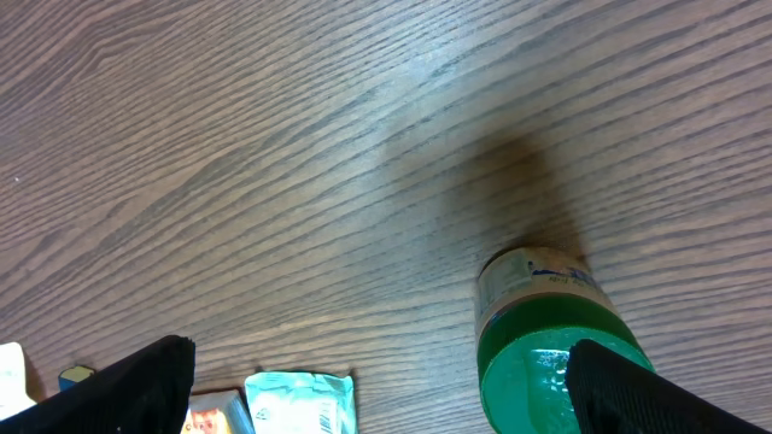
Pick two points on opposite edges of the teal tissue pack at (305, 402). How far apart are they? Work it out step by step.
True size ≈ 7.9 cm
Edges: (246, 402), (355, 402)
Size in pixels = 355 - 246 = 109 px
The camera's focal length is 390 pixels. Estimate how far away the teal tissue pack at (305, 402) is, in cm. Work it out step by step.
Distance = focal length · true size / size in pixels = 390 · 7.9 / 109 = 28.3 cm
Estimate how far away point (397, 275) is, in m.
0.241
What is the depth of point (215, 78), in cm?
22.8
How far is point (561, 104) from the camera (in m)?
0.196
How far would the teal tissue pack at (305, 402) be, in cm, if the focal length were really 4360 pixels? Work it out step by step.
Distance = focal length · true size / size in pixels = 4360 · 7.9 / 109 = 316.0 cm
